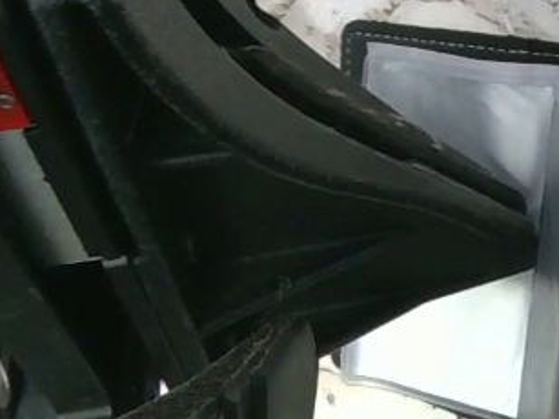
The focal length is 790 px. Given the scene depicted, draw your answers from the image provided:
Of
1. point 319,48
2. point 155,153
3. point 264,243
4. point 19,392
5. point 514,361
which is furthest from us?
point 19,392

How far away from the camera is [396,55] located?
8.17 inches

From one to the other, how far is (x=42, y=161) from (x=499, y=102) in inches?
4.29

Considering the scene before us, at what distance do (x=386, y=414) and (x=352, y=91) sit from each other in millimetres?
119

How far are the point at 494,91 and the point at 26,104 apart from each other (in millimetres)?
113

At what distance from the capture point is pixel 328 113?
0.16m

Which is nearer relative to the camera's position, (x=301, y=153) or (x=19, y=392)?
(x=301, y=153)

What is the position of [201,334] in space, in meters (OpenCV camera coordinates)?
(-0.014, 0.024, 0.156)

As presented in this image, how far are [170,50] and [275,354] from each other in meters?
0.05

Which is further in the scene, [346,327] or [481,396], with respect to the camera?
[481,396]

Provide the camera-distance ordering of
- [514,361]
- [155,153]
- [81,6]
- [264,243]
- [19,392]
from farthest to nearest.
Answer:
[19,392], [514,361], [264,243], [155,153], [81,6]

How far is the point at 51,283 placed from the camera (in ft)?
0.46

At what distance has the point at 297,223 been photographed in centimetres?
15.4

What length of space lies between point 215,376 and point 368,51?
0.401ft

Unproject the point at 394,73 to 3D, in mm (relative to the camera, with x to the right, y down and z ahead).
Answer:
(30, -36, 208)

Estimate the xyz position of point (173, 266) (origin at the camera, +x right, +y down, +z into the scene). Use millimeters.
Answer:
(-17, 10, 142)

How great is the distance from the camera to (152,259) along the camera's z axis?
0.455ft

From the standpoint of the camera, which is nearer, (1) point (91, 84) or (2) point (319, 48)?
(1) point (91, 84)

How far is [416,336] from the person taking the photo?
0.23 m

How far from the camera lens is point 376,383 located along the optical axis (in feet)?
0.80

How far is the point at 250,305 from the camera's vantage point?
0.16 meters

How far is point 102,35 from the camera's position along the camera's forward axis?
114mm

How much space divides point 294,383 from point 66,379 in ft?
0.14
